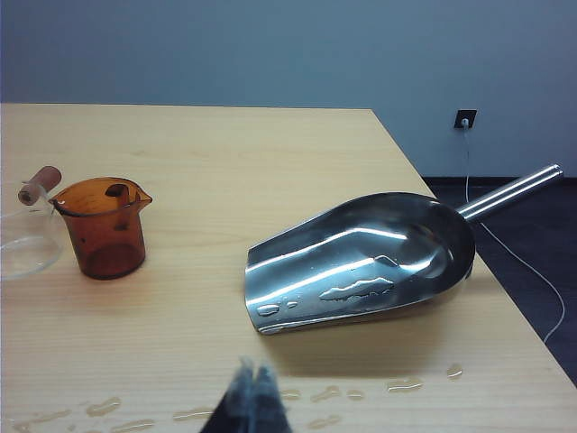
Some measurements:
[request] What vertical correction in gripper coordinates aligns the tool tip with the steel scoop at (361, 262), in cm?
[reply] Down by 10.3 cm.
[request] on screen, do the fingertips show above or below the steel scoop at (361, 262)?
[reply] Below.
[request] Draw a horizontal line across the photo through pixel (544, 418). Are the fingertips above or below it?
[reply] Above.
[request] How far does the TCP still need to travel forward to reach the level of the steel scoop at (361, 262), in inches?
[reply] 6.8 in.
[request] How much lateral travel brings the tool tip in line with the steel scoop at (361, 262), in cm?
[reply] Right by 5.4 cm.
